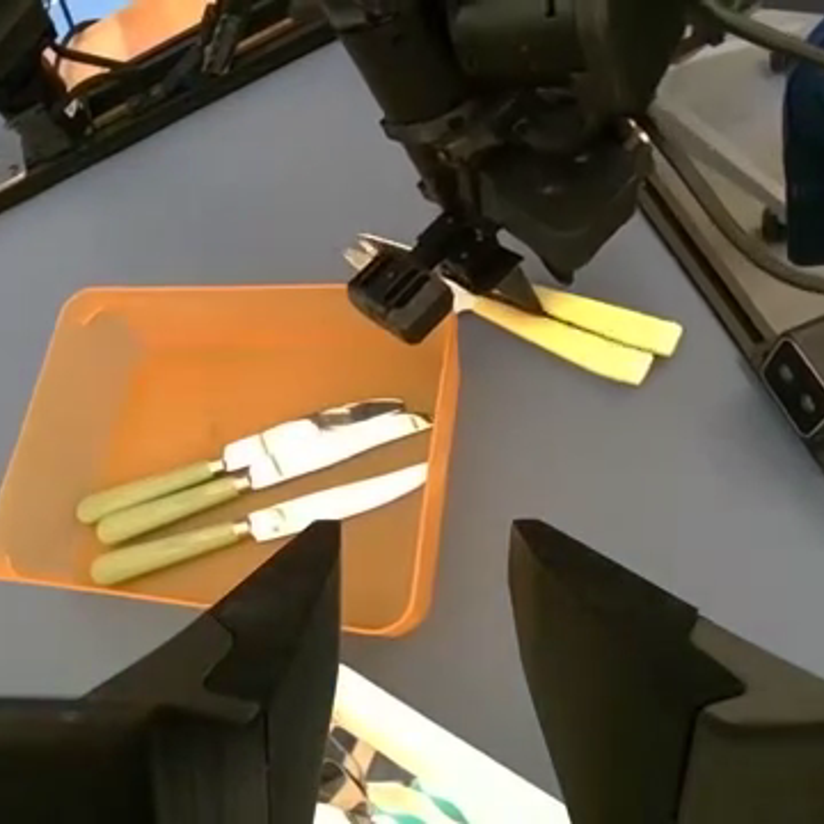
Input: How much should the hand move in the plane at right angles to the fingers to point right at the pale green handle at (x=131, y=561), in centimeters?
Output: Adjust 14.7 cm left and 18.0 cm down.
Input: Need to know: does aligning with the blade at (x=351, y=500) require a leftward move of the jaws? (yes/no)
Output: Yes
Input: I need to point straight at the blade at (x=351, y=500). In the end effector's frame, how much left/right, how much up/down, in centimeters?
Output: Move 1.3 cm left and 13.7 cm down.
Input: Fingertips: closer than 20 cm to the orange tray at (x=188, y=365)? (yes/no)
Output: No
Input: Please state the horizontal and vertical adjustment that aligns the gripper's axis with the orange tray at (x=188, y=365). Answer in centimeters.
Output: It's 12.5 cm left and 8.3 cm down.
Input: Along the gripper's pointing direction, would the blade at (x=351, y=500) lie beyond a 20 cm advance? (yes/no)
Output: Yes
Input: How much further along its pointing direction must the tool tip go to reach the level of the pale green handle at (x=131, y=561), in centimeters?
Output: 29.6 cm more.
